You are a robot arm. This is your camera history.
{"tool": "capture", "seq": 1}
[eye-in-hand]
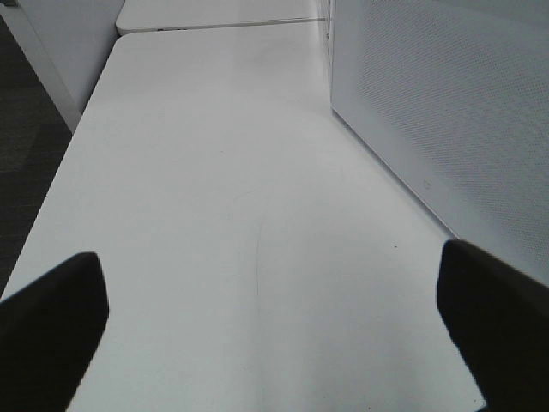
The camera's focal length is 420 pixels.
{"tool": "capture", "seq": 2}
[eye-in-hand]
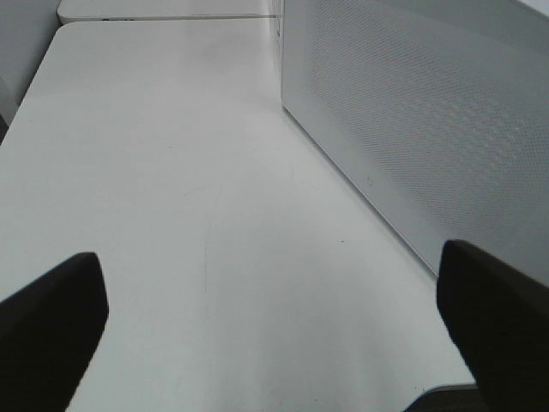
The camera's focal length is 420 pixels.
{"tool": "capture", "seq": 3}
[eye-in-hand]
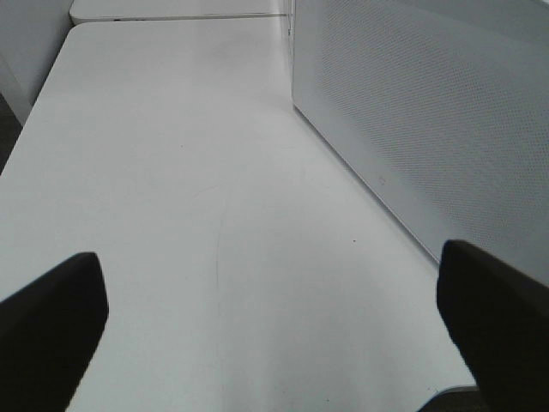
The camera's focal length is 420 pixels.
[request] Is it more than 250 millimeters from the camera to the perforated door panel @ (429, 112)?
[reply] Yes.
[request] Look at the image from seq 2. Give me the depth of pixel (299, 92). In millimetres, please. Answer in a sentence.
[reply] The depth is 487 millimeters.
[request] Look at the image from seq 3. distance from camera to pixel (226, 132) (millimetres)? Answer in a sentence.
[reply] The depth is 518 millimeters.
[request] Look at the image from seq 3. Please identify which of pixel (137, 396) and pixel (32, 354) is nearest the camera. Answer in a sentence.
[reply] Pixel (32, 354) is nearer.
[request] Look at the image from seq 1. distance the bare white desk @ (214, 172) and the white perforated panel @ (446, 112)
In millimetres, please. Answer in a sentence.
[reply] The distance is about 261 millimeters.
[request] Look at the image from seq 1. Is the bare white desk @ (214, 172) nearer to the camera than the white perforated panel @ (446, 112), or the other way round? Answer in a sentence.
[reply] It looks like the white perforated panel is nearer.
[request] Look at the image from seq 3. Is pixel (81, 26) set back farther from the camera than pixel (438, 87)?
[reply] Yes.
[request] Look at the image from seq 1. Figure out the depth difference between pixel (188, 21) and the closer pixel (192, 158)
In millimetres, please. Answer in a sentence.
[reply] Pixel (188, 21) is farther by 215 millimeters.
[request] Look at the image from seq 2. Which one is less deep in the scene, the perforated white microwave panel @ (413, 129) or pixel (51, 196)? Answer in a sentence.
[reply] The perforated white microwave panel @ (413, 129) is closer.
